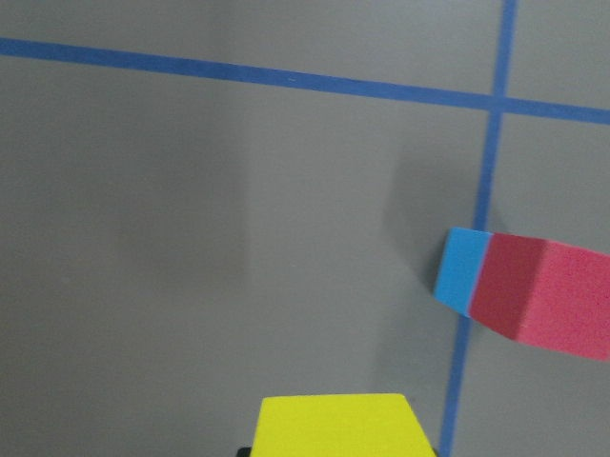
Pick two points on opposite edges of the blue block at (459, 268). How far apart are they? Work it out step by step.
Real size ≈ 4.9 cm
Edges: (449, 306), (470, 229)
Size in the image = √((470 − 449)² + (306 − 229)²) = 80 px
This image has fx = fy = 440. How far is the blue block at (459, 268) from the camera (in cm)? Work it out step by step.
Distance = focal length × real size ÷ size in the image = 440 × 4.9 ÷ 80 = 26.9 cm
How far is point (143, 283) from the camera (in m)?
0.27
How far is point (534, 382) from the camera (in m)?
0.31
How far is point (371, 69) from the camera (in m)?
0.28
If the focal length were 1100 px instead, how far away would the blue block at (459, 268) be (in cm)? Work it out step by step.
Distance = focal length × real size ÷ size in the image = 1100 × 4.9 ÷ 80 = 67.4 cm
